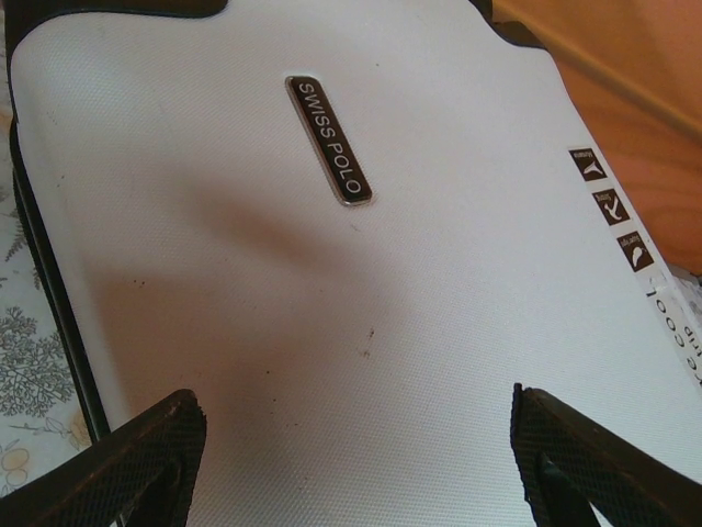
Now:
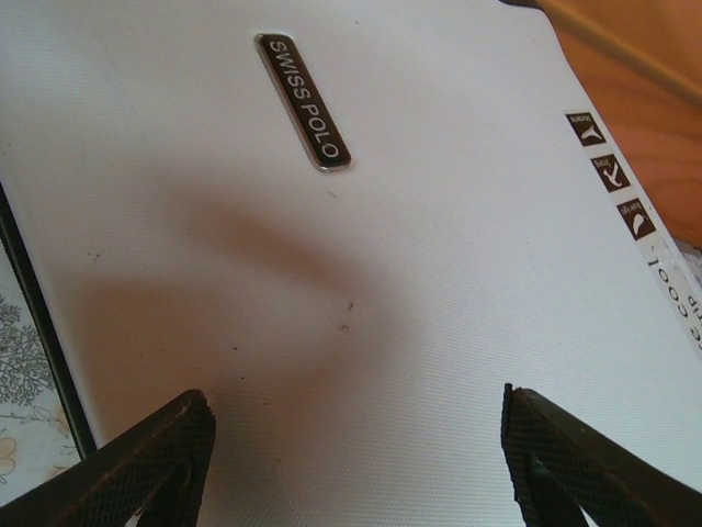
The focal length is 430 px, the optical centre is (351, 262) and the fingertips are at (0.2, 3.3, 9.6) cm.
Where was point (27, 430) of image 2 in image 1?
[40, 442]
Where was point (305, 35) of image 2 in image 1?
[330, 77]
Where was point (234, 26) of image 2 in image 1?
[267, 68]
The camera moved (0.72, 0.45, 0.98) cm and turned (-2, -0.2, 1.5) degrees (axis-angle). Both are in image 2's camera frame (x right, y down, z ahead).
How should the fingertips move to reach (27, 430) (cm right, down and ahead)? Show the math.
Same point in image 1: (40, 442)
Lens distortion: small
Without the rotation = (40, 442) rotated by (2, 0.2, -1.5) degrees = (51, 432)
Shift in x = 51 - 27 = 24 px
Pixels from centre = 51 - 351 = -300 px
Depth = (focal length * move right - pixels from centre * move ahead) / shift = (430 * 0.72 - (-300) * 0.98) / 24 = (309.6 - (-294)) / 24 = 603.6 / 24 = 25.2 cm
Right of the camera: about -19.3 cm
Down from the camera: about 10.0 cm
From the fingertips = (right, down, depth) - fingertips = (-19.3, 10.0, 25.2) - (0.2, 3.3, 9.6) = (-19.5, 6.7, 15.6) cm
If I closed now, would that point be between the fingertips? no
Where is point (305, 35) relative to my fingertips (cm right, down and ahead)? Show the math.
Same point in image 1: (330, 77)
Lens distortion: small
Without the rotation = (330, 77) rotated by (2, 0.2, -1.5) degrees = (326, 60)
Shift in y = 60 - 35 = 25 px
Pixels from centre = 60 - 262 = -202 px
Depth = (focal length * move down - pixels from centre * move ahead) / shift = (430 * 0.45 - (-202) * 0.98) / 25 = (193.5 - (-197.96)) / 25 = 391.46 / 25 = 15.7 cm
Right of the camera = (x - centre x) * depth / focal length = (305 - 351) * 15.7 / 430 = -1.7 cm
Down from the camera = (y - centre y) * depth / focal length = (35 - 262) * 15.7 / 430 = -8.3 cm
From the fingertips = (right, down, depth) - fingertips = (-1.7, -8.3, 15.7) - (0.2, 3.3, 9.6) = (-1.9, -11.6, 6.1) cm
If I closed now, would that point be between the fingertips? no
